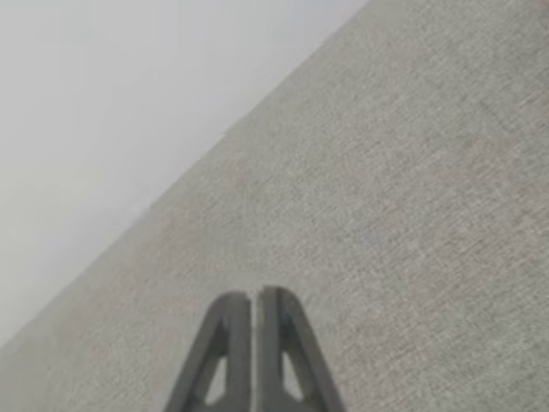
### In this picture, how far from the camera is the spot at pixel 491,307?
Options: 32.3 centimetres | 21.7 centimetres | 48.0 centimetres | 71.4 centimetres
21.7 centimetres

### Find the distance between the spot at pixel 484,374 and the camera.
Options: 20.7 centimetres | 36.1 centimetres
20.7 centimetres

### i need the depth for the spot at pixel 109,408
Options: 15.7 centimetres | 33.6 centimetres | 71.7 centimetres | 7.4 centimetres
33.6 centimetres

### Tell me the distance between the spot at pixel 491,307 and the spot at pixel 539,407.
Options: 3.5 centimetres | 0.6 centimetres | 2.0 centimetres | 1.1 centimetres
3.5 centimetres

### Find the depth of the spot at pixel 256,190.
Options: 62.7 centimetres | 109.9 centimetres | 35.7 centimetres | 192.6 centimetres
35.7 centimetres

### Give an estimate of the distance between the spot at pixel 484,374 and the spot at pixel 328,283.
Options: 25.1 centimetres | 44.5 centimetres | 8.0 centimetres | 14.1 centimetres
8.0 centimetres

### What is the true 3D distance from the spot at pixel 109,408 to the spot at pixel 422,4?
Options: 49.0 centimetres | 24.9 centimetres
24.9 centimetres

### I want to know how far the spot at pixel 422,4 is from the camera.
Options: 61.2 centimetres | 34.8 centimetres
34.8 centimetres

